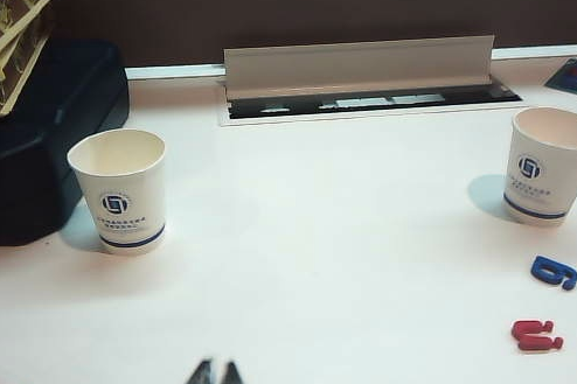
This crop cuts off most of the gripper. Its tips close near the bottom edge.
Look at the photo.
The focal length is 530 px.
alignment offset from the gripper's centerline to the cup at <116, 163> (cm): left 12.0, down 12.9
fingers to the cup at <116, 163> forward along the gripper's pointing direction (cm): 32.2
